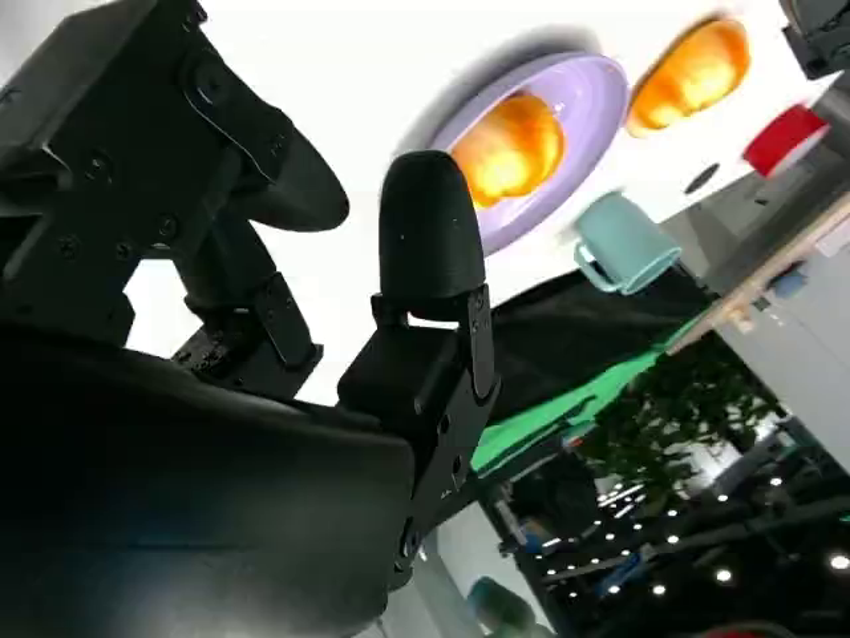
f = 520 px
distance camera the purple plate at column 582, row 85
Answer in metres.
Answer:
approx. 0.360m
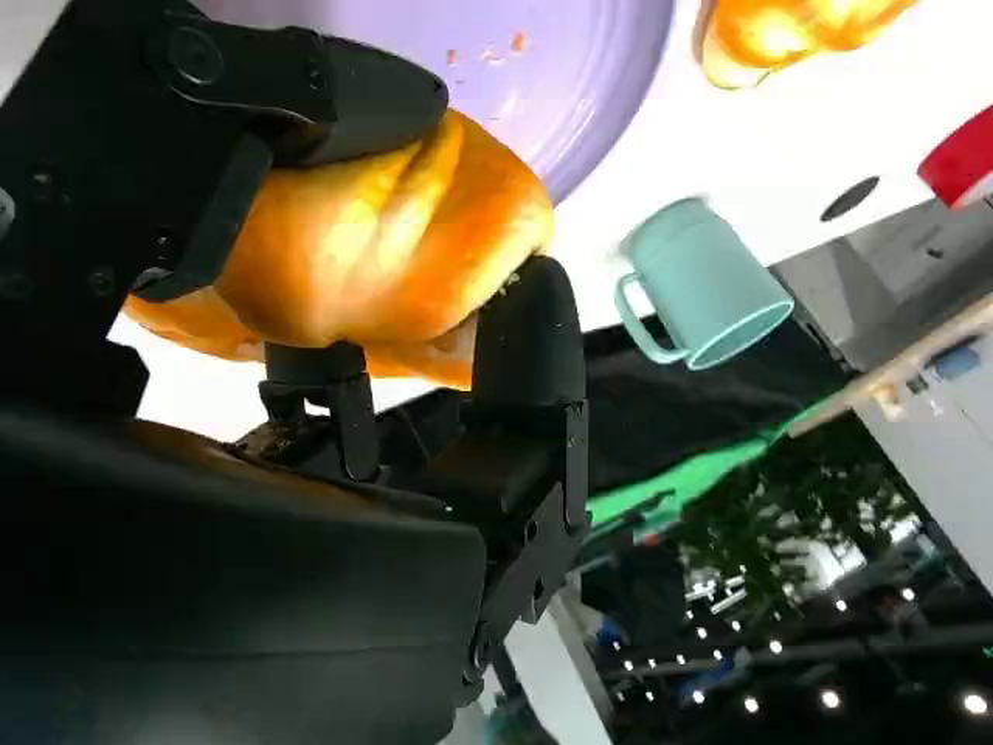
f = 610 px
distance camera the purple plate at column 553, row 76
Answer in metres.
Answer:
approx. 0.239m
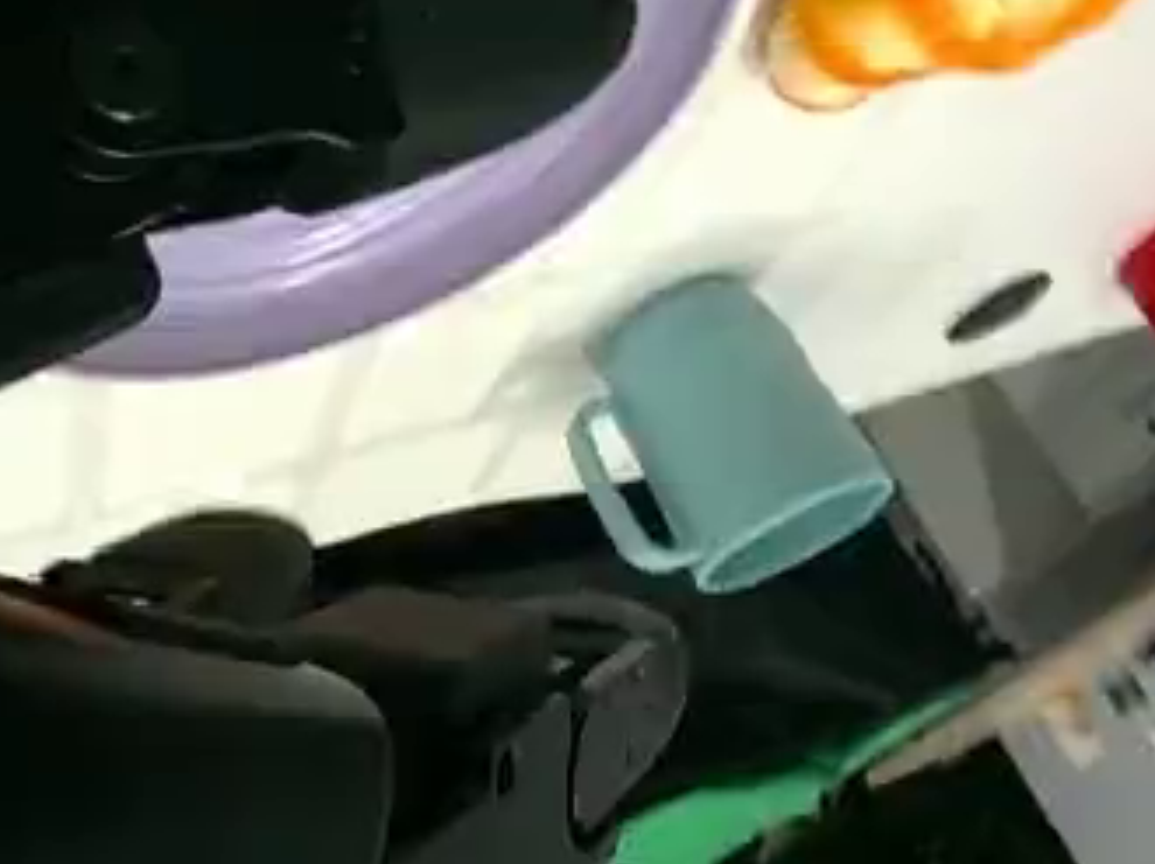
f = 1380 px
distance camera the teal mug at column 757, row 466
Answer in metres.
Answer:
approx. 0.460m
